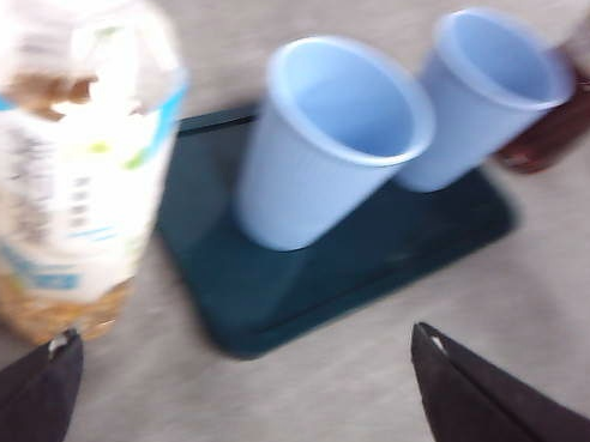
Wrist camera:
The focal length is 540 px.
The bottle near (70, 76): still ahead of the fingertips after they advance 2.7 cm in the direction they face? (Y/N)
Y
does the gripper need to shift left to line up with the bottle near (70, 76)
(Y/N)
Y
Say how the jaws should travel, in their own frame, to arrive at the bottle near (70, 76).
4.7 cm to the left, then 5.5 cm up, then 3.8 cm forward
